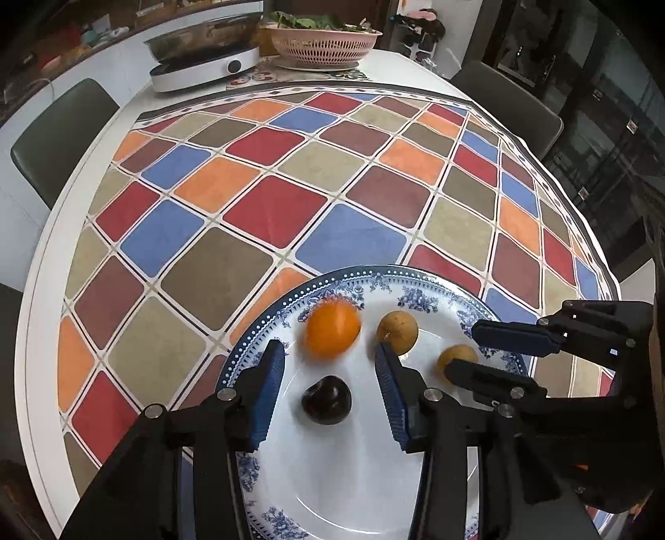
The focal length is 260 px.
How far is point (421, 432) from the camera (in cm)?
6.6
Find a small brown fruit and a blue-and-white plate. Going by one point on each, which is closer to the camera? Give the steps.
Small brown fruit: pixel (398, 329), depth: about 14.3 cm
Blue-and-white plate: pixel (343, 480), depth: about 11.8 cm
Compare the depths: 11.8 < 14.3
Closer to the camera: blue-and-white plate
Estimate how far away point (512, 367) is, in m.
0.15
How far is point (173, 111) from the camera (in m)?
0.30
